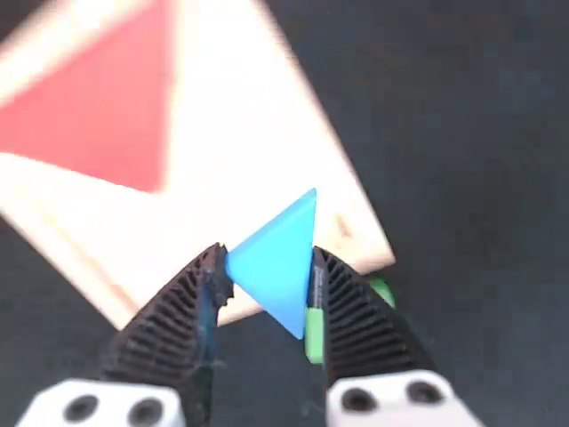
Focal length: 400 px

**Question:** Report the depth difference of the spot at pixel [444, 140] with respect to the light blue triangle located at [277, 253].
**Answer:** By about 1.2 inches.

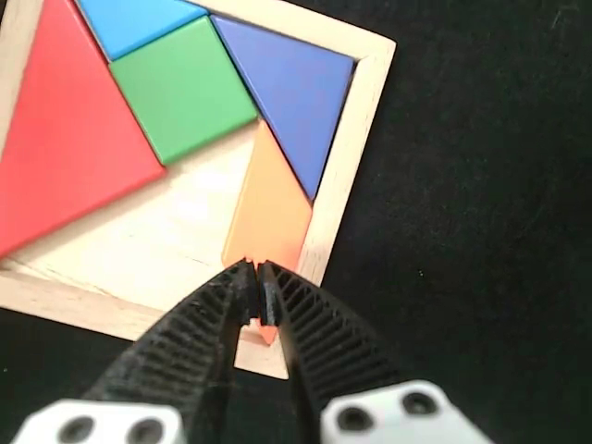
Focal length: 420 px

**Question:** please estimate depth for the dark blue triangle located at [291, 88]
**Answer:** Around 5.6 inches.

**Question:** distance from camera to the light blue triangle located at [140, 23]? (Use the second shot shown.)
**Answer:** Its depth is about 5.4 inches.

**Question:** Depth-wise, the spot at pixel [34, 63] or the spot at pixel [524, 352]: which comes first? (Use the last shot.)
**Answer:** It's the spot at pixel [34, 63].

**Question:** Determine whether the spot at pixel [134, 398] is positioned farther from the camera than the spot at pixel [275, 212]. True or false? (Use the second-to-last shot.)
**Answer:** false

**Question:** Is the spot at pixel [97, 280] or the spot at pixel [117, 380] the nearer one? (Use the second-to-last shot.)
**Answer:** The spot at pixel [117, 380] is closest.

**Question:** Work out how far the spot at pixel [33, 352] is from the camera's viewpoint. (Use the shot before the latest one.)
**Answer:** That's 7.8 inches.

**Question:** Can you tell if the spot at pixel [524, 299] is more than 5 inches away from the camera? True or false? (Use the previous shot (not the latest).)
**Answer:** true

